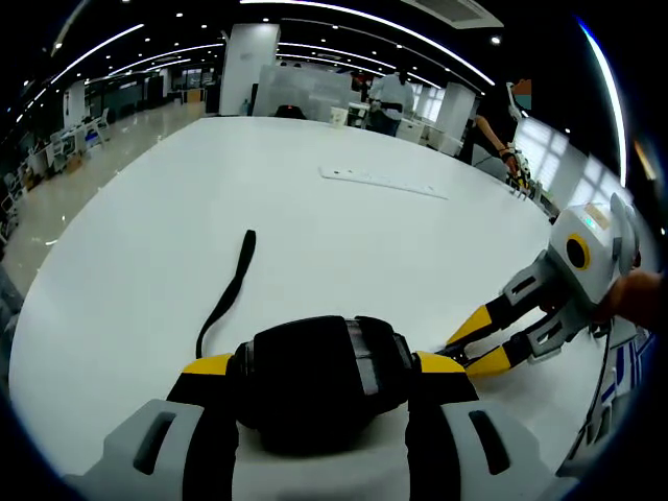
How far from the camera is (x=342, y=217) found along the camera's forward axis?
0.30 metres

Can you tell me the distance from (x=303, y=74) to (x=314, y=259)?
102.0cm

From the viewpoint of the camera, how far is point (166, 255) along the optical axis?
0.19 m

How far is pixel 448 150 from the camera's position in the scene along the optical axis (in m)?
4.29

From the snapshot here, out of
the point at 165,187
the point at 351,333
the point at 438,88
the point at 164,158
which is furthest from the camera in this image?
the point at 438,88

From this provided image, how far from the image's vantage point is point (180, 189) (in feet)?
0.94

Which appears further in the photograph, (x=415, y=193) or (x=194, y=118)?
(x=194, y=118)

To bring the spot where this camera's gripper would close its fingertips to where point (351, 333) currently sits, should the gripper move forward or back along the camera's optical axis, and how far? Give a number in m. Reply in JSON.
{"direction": "back", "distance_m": 0.035}

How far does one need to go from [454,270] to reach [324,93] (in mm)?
994

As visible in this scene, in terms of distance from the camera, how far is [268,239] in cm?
24.1

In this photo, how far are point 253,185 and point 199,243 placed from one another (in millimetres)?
150

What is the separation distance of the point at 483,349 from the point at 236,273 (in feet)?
0.87

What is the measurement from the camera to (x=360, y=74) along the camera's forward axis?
4.39m

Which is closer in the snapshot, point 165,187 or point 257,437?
point 257,437

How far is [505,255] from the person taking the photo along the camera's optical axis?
343 mm

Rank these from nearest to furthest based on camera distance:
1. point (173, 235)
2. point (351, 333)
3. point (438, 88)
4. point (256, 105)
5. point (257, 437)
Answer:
point (351, 333) → point (257, 437) → point (173, 235) → point (256, 105) → point (438, 88)

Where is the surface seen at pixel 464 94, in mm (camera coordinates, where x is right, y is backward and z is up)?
(3744, -3988, 4422)

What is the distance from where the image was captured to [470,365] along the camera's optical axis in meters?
0.14

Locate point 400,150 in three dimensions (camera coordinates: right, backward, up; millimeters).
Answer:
(267, -733, 391)

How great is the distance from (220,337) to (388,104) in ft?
9.32

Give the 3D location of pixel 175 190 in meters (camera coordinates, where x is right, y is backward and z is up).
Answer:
(-0.245, -0.282, 0.104)

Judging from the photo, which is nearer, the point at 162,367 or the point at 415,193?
the point at 162,367

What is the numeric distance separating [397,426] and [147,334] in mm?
210

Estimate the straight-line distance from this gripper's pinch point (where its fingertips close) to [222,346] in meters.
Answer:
0.09

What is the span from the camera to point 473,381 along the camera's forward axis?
0.15m

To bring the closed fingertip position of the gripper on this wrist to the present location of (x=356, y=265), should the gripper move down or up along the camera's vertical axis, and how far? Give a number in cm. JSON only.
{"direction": "up", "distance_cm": 4.7}

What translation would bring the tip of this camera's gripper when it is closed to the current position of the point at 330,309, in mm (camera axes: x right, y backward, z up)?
(-2, -75, 11)
